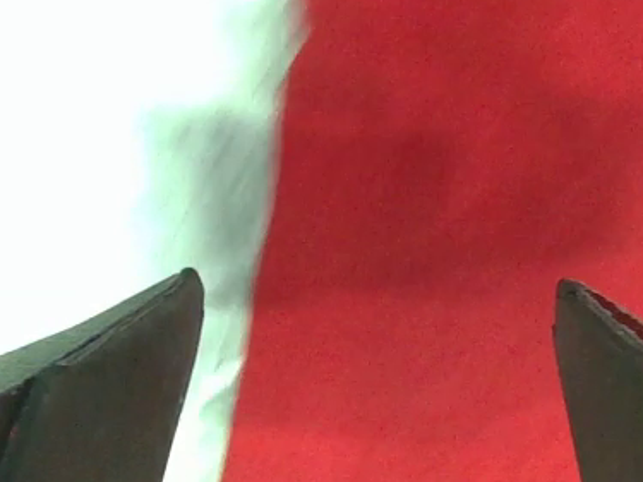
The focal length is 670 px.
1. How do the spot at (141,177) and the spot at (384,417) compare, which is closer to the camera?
The spot at (141,177).
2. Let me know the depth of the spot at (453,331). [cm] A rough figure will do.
19 cm.
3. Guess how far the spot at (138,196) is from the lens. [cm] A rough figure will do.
17 cm.
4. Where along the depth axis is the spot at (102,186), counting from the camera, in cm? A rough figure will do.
16 cm.
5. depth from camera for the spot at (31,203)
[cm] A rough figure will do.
16 cm.
